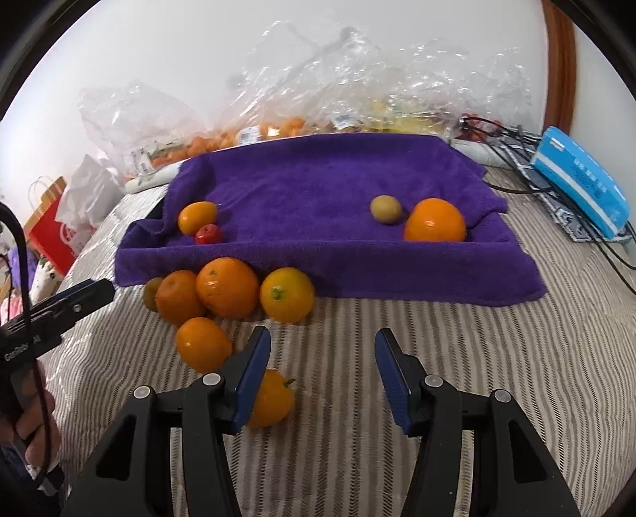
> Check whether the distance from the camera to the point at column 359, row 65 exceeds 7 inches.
yes
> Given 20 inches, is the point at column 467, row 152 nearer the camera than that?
yes
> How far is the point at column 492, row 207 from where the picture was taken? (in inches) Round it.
~6 inches
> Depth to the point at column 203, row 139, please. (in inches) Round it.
~15 inches
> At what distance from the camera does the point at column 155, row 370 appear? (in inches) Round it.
~5 inches
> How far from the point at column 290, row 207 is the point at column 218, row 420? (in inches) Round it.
~8 inches
